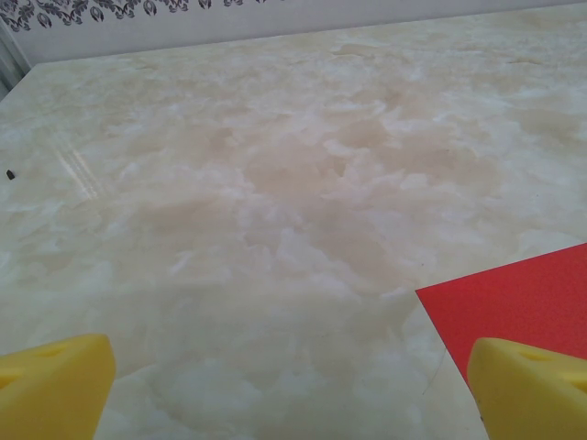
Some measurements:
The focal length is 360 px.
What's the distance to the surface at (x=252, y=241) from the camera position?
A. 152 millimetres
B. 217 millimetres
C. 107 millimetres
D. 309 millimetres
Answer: B
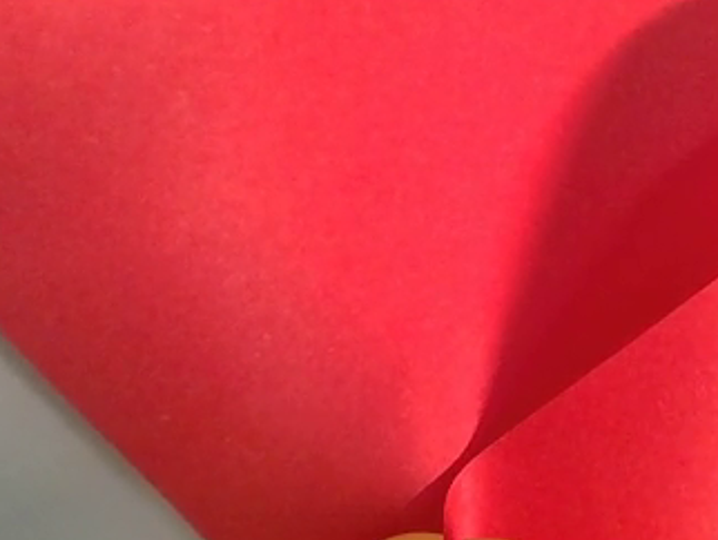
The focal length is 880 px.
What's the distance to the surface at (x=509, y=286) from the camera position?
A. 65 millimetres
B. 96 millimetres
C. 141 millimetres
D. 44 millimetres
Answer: B
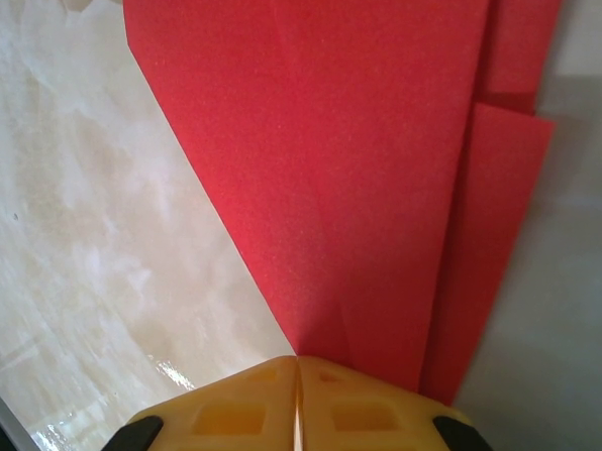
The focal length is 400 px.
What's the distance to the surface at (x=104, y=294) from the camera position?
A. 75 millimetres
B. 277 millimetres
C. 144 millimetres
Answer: C
